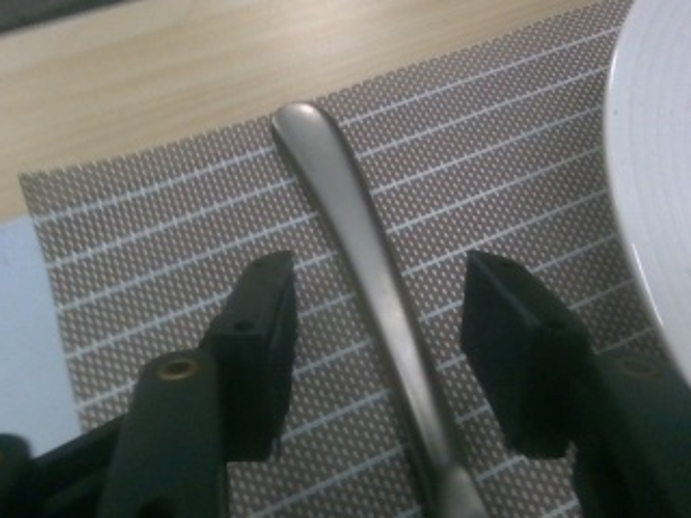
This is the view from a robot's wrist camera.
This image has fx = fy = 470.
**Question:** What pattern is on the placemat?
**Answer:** It has a fine woven texture crossed by thin, light parallel stripes.

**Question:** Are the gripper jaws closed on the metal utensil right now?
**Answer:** No, the jaws are open with the utensil lying between them.

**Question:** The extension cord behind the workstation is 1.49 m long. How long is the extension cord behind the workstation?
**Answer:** The extension cord is 1.49 m long.

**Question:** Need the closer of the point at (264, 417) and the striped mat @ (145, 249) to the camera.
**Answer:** the point at (264, 417)

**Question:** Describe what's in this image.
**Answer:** A dark two-fingered gripper is open around a metal utensil on a placemat, with part of a white dish at the right and a light wood surface behind.

